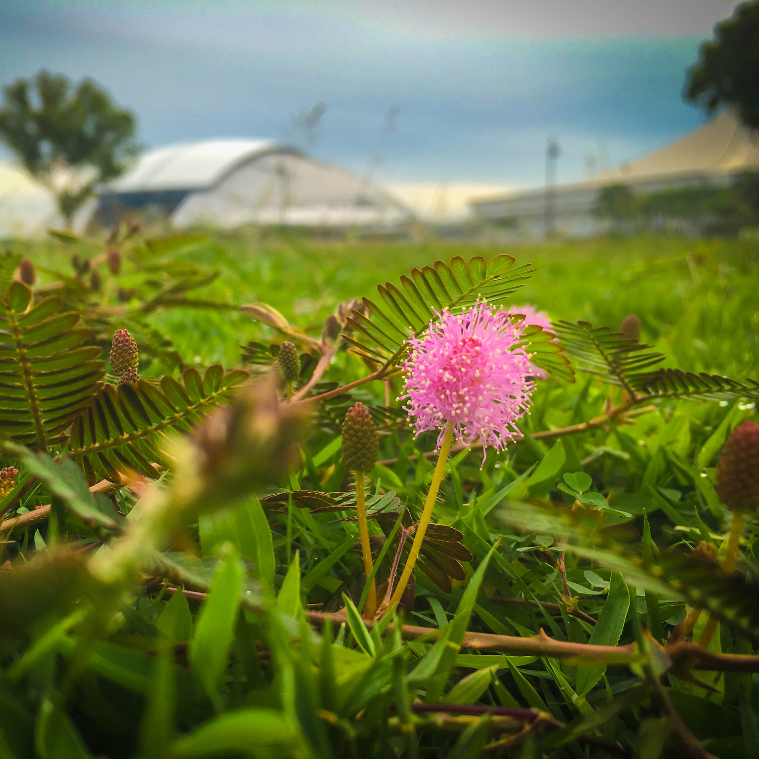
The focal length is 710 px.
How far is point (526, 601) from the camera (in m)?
0.119
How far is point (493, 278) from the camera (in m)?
0.113
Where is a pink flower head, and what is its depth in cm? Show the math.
Location: (469, 375)
Edge pixels: (467, 441), (475, 304)
Apparent span = sqrt((475 - 467)^2 + (441 - 304)^2) = 137 px
Physical span ≈ 1.9 cm
Distance from the camera = focal length * physical span / apparent span = 710 * 1.9 / 137 = 9.8 cm
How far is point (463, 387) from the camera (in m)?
0.095
